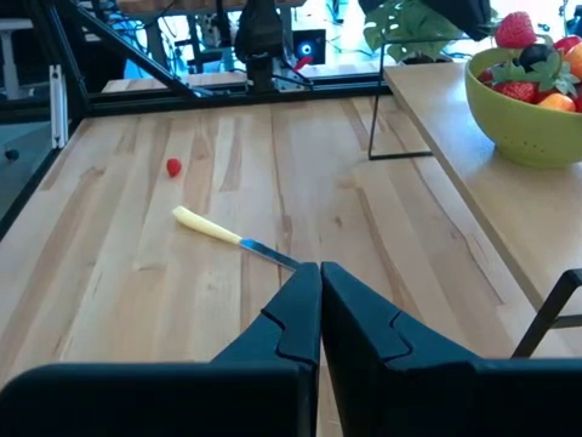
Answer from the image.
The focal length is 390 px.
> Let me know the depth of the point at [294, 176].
595 millimeters
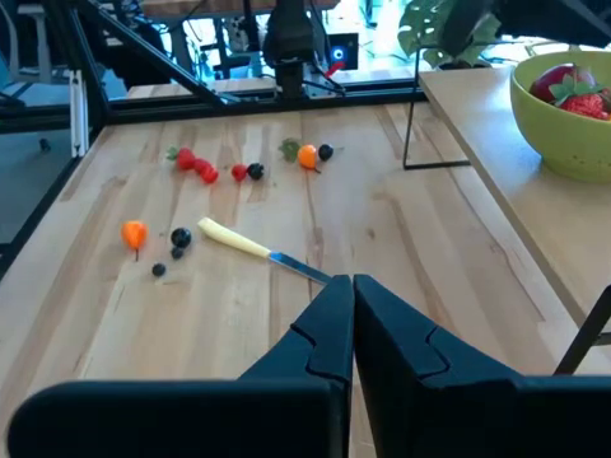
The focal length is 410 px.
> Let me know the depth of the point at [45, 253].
520 millimeters
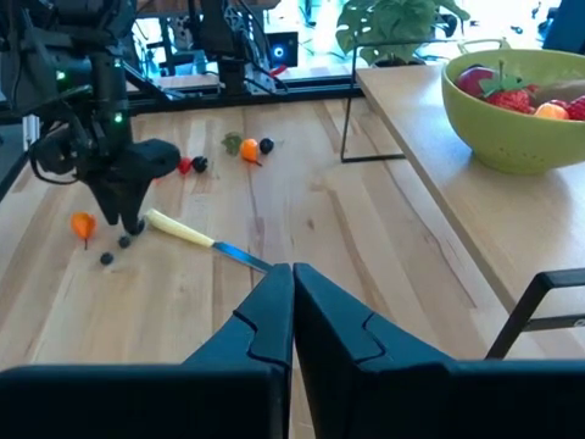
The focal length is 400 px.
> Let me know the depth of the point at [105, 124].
403 millimeters
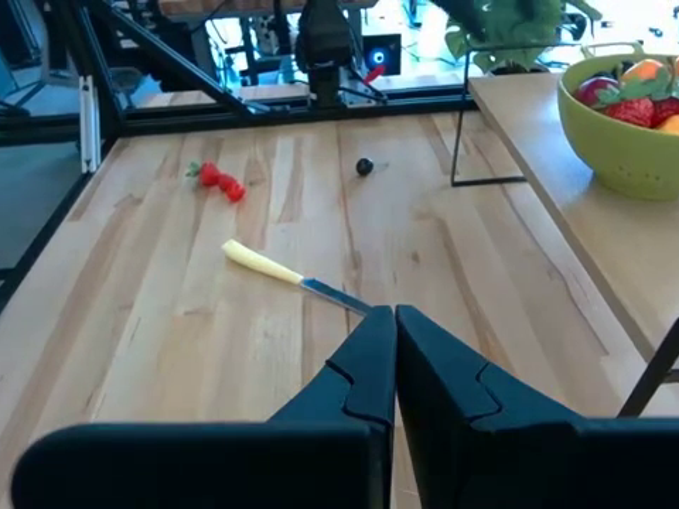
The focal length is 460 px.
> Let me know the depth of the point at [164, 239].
568 millimeters
